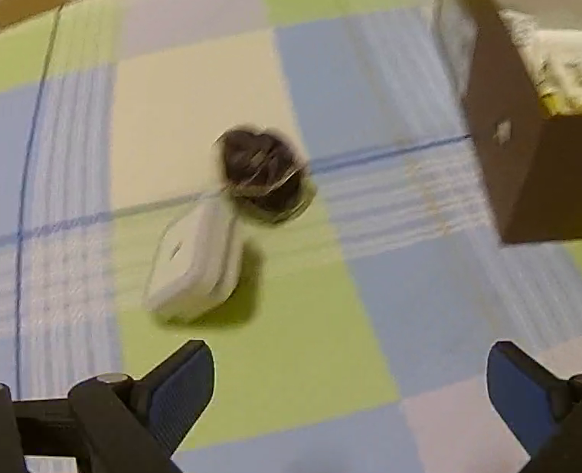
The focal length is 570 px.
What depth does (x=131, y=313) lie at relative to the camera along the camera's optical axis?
0.347 metres

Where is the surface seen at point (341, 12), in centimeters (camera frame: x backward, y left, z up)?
(-51.4, -4.5, 21.2)

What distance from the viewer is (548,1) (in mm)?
463

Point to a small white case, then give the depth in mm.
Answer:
(195, 265), 300 mm

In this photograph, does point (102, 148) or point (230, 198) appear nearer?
point (230, 198)

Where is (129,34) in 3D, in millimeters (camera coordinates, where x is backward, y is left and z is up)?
(-509, 158, 190)

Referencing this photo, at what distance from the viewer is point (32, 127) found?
446mm

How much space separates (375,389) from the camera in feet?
1.019

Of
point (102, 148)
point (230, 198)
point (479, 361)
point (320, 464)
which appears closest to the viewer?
point (320, 464)

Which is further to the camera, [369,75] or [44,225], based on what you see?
[369,75]

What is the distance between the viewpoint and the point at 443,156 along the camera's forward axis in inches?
16.07

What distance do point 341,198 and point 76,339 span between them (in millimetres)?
198

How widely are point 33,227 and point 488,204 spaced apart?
32.5 centimetres

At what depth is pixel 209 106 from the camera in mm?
447

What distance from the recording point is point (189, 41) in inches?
19.61

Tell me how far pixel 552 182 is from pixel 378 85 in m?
0.191

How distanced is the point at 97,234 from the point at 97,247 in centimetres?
1.2

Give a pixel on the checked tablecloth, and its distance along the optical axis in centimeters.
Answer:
(367, 261), 36.0 centimeters

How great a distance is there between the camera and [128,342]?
336 millimetres
